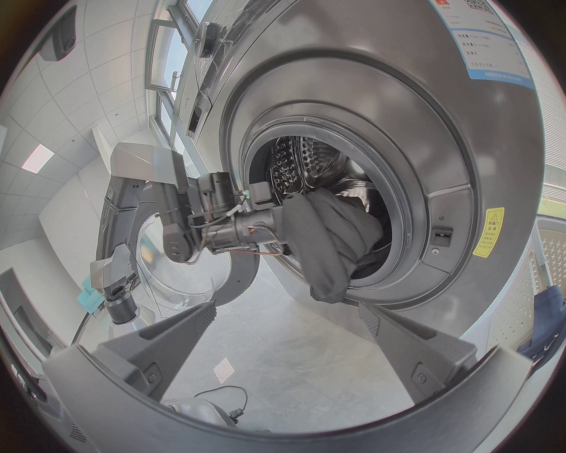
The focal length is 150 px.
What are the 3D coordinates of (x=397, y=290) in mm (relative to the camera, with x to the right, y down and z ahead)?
(178, 101, 194)

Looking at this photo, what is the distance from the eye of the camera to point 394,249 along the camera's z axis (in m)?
0.160

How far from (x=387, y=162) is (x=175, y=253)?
0.297m

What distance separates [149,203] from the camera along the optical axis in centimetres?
31.3

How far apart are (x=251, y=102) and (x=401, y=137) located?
0.185m

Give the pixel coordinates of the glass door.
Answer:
[183, 277]

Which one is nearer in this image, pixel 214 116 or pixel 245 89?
pixel 245 89

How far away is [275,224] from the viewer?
8.31 inches

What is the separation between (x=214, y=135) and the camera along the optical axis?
0.888 ft

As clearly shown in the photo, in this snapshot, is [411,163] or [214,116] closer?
[411,163]

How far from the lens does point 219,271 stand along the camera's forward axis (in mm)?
415

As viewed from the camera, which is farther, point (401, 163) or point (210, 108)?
point (210, 108)

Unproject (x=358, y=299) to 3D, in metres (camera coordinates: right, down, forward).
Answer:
(0.162, 0.158, 0.291)

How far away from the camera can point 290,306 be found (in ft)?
2.107

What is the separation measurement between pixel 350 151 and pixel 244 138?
0.586ft

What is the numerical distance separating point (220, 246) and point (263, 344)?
542 millimetres

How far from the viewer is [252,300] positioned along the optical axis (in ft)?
2.506

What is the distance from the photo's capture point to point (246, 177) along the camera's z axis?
0.952 feet
